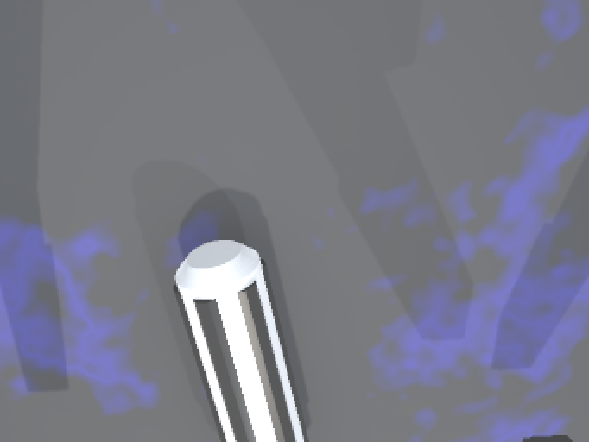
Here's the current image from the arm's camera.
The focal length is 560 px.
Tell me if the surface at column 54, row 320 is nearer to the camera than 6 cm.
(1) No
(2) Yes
1
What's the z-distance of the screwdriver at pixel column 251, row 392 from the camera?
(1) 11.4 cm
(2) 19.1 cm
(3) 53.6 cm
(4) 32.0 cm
1
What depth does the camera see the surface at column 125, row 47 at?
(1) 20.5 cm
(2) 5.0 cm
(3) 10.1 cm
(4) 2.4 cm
3
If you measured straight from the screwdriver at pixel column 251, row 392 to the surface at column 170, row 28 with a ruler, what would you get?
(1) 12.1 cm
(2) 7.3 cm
2
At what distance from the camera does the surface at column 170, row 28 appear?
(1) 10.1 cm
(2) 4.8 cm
1
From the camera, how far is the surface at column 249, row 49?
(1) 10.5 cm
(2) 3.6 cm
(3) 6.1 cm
1
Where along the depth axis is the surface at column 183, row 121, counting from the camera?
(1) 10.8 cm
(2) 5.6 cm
1
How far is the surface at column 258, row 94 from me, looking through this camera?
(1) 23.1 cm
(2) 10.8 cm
2
